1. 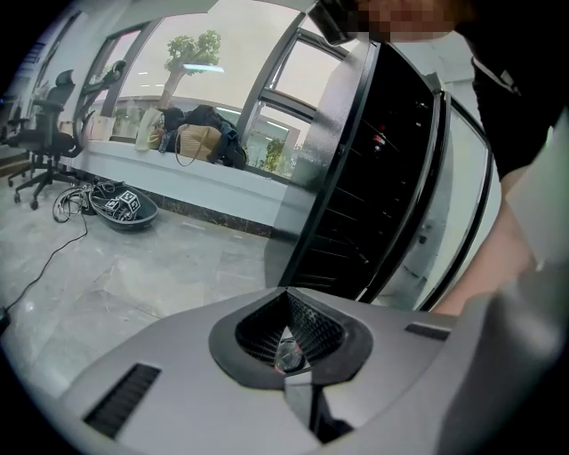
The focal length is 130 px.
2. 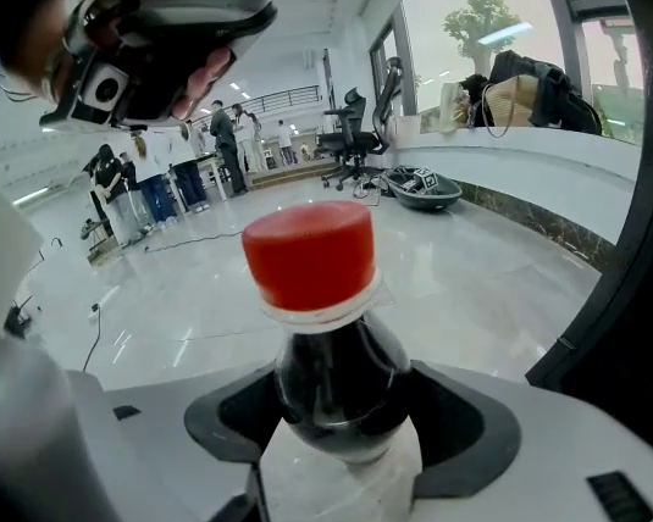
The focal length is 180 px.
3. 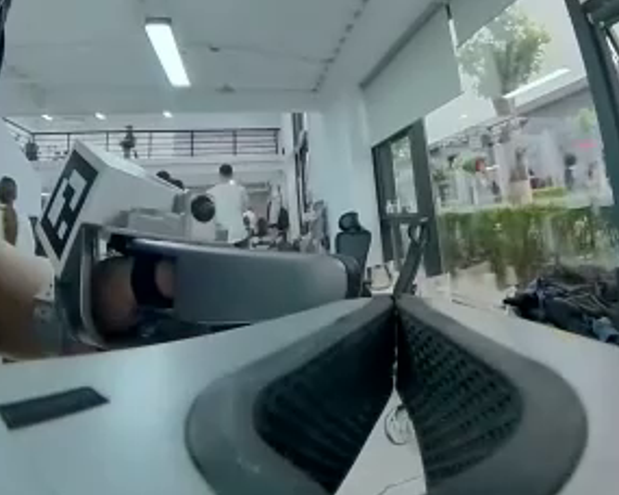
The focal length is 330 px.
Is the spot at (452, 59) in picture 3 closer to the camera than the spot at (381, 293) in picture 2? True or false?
false
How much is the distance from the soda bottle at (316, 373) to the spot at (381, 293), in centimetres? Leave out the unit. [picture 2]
32.2
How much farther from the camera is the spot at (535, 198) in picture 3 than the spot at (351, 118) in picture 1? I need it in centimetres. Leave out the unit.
122.2
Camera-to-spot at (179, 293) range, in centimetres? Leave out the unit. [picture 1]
35.5
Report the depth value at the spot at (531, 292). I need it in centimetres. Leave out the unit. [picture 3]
138.8
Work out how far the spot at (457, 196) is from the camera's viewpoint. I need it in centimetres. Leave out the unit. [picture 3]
214.6
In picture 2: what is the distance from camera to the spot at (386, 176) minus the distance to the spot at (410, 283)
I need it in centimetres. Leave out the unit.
58.6
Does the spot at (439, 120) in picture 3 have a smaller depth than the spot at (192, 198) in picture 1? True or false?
false
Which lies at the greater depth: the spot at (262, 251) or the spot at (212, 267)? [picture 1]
spot at (262, 251)
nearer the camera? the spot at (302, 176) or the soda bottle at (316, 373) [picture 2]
soda bottle at (316, 373)
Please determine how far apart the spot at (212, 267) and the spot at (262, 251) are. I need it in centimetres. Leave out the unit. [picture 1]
32.4
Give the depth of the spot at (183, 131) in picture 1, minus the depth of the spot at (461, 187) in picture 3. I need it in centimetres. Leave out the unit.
-148.6
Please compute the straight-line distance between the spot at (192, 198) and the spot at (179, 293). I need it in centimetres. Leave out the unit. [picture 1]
63.8
